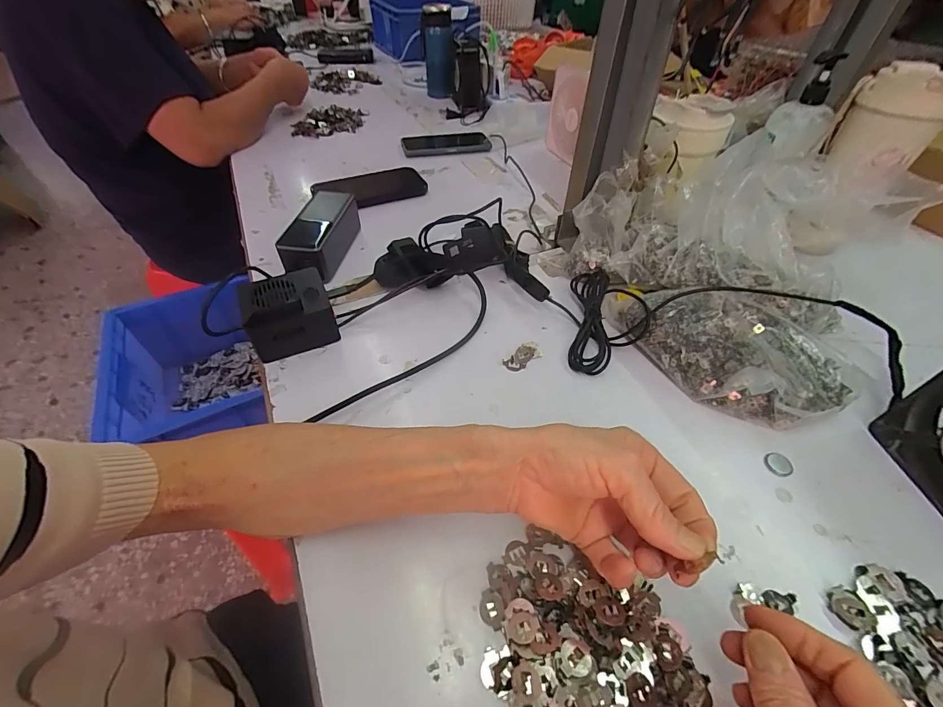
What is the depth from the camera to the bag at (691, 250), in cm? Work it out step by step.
Edge pixels: (797, 104), (797, 423)
Real size across the line of sight ≈ 30.5 cm
Size in the image = 423 - 104 = 319 px
Focal length ≈ 400 px
Distance = focal length · real size / size in the image = 400 · 30.5 / 319 = 38.2 cm
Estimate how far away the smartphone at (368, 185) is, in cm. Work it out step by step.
Edge pixels: (311, 193), (419, 173)
Real size across the line of sight ≈ 16.9 cm
Size in the image = √((419 - 311)² + (193 - 173)²) = 110 px
Distance = focal length · real size / size in the image = 400 · 16.9 / 110 = 61.5 cm
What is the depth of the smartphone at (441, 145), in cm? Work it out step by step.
Edge pixels: (401, 147), (490, 141)
Real size across the line of sight ≈ 16.6 cm
Size in the image = √((490 - 401)² + (147 - 141)²) = 89 px
Distance = focal length · real size / size in the image = 400 · 16.6 / 89 = 74.6 cm
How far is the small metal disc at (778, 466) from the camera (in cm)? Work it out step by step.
Edge pixels: (764, 464), (792, 464)
Real size across the line of sight ≈ 2.2 cm
Size in the image = 792 - 764 = 28 px
Distance = focal length · real size / size in the image = 400 · 2.2 / 28 = 31.4 cm
